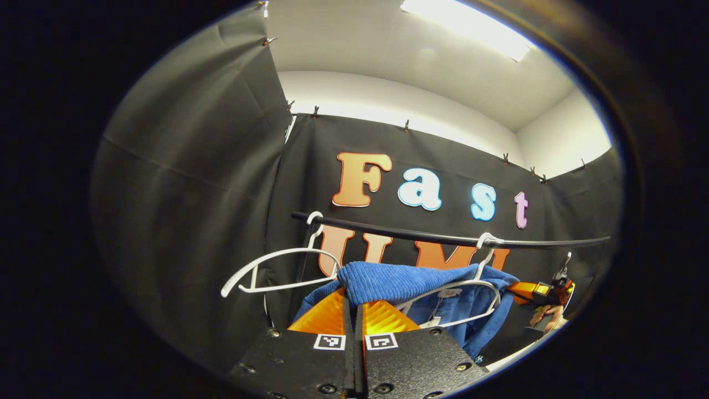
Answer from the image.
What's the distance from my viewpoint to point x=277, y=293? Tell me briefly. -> Maybe 69.7 centimetres.
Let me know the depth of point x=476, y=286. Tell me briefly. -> Roughly 20.7 centimetres from the viewpoint.
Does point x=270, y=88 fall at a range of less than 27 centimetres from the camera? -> No
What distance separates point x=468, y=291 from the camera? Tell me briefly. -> Estimated at 20.5 centimetres.
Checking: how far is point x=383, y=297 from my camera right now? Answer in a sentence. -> I'd say 12.0 centimetres.
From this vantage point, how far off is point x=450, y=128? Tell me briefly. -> 106.7 centimetres from the camera.
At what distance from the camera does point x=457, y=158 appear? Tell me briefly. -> Roughly 85.9 centimetres from the viewpoint.
